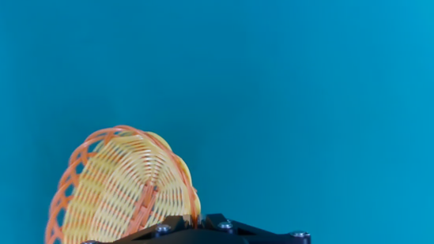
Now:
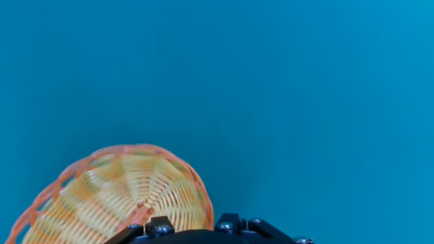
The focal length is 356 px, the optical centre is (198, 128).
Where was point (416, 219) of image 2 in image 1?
[387, 204]
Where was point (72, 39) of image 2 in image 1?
[141, 7]
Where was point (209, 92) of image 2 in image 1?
[254, 80]
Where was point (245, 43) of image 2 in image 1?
[294, 43]
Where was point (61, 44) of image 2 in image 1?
[130, 11]
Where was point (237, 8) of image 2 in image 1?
[295, 9]
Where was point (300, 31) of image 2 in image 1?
[342, 41]
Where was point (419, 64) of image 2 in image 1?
[425, 87]
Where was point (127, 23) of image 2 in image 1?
[195, 3]
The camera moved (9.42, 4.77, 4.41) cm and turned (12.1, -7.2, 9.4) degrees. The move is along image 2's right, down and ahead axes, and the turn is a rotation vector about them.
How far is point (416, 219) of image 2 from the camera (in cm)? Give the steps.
In image 1: (387, 204)
Lens distortion: small
With the camera's turn undone = (387, 204) rotated by (-12.1, 7.2, -9.4) degrees = (482, 256)
Shift in x = 482 − 416 = 66 px
Pixels from centre = 482 − 198 = 284 px
Depth = (focal length × move right − pixels from centre × move ahead) ÷ shift = (356 × 9.42 − 284 × 4.41) ÷ 66 = (3353.52 − 1252.44) ÷ 66 = 2101.08 ÷ 66 = 31.8 cm
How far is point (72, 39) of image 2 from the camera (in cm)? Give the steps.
In image 1: (141, 7)
Lens distortion: small
With the camera's turn undone = (141, 7) rotated by (-12.1, 7.2, -9.4) degrees = (176, 94)
Shift in x = 176 − 72 = 104 px
Pixels from centre = 176 − 198 = -22 px
Depth = (focal length × move right − pixels from centre × move ahead) ÷ shift = (356 × 9.42 − (-22) × 4.41) ÷ 104 = (3353.52 − (-97.02)) ÷ 104 = 3450.54 ÷ 104 = 33.2 cm
